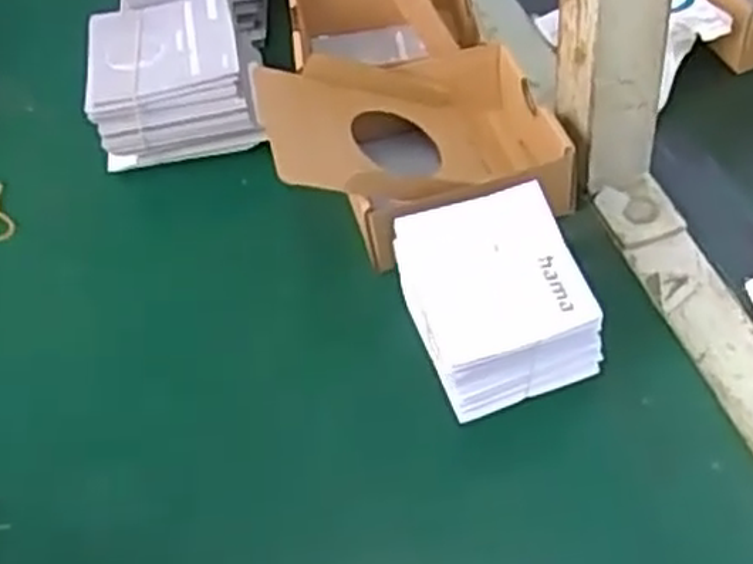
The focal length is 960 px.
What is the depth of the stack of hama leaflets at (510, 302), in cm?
44.7
